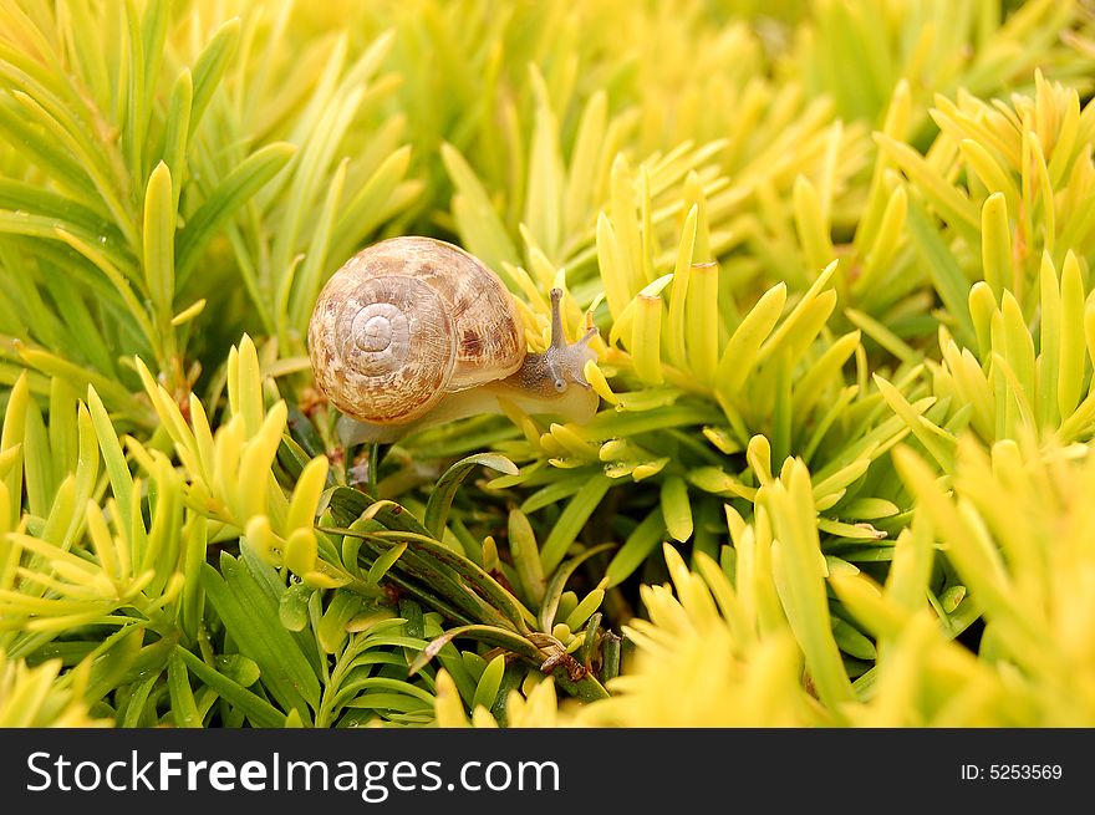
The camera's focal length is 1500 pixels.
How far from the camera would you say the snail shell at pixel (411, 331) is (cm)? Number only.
18.2

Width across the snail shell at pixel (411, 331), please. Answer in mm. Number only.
25

